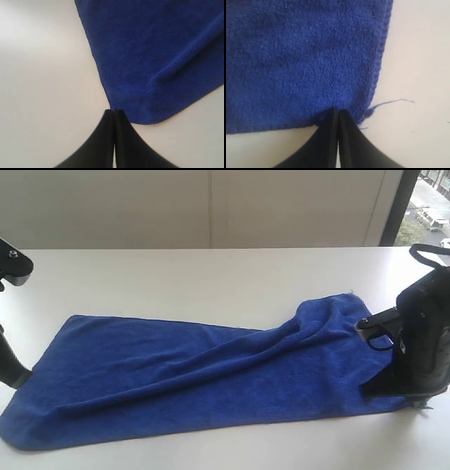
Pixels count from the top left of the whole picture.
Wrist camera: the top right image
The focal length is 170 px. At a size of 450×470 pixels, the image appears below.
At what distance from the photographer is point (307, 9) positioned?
0.10 meters

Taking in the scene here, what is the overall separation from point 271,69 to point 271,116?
0.101 ft

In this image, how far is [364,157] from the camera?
6.5 cm

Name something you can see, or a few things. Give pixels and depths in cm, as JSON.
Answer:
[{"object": "blue towel", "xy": [296, 52], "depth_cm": 10.8}]

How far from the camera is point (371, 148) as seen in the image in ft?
0.24

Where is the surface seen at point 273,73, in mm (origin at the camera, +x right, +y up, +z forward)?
(-40, 2, 108)

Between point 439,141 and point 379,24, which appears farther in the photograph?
point 439,141

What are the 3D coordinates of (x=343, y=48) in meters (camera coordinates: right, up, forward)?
(0.004, 0.019, 0.115)

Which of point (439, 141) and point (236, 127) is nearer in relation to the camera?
point (236, 127)

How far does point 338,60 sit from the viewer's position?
4.57 inches

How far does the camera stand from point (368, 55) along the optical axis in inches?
4.71

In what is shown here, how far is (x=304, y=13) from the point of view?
10.5 cm

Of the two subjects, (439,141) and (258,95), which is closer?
(258,95)

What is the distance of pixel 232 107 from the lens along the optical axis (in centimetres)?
10.5

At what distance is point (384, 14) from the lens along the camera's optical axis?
0.382 ft

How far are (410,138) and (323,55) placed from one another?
115 millimetres

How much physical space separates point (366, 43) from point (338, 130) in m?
0.06
